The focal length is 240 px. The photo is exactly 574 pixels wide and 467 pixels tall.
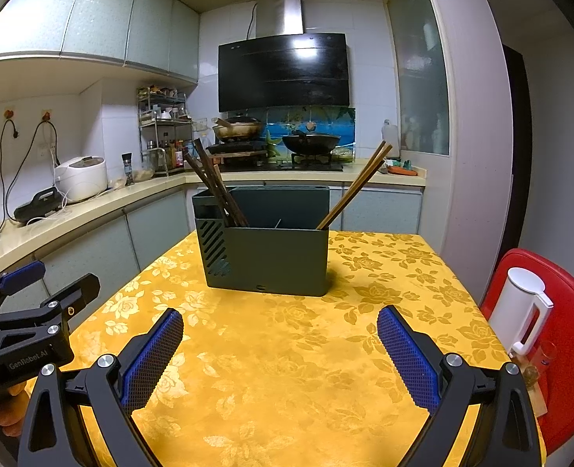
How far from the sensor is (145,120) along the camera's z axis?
1.195m

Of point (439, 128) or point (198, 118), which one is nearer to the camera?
point (439, 128)

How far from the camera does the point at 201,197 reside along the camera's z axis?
35.2cm

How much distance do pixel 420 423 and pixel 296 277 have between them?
27.6cm

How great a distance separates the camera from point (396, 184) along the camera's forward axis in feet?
3.302

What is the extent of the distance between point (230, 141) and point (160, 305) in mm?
1147

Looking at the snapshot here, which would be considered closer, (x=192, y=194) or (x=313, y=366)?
(x=313, y=366)

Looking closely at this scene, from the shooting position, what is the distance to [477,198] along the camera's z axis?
27.32 inches

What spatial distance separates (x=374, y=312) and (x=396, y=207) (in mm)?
839

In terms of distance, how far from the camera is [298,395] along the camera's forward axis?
20.9cm

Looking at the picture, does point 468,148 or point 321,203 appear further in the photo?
point 468,148

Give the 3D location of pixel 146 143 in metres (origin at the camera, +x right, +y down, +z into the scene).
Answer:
(-0.886, -0.587, 1.280)

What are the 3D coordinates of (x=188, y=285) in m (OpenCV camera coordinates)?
(-0.180, 0.095, 0.413)

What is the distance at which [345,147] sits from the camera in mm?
1508

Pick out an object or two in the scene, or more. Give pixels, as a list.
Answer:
- red chair (569, 339)
- white kettle (522, 312)

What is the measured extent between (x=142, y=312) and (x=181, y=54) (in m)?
1.702

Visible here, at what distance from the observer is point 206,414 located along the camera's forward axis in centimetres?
18.2

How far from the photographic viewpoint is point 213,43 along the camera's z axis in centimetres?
134.9
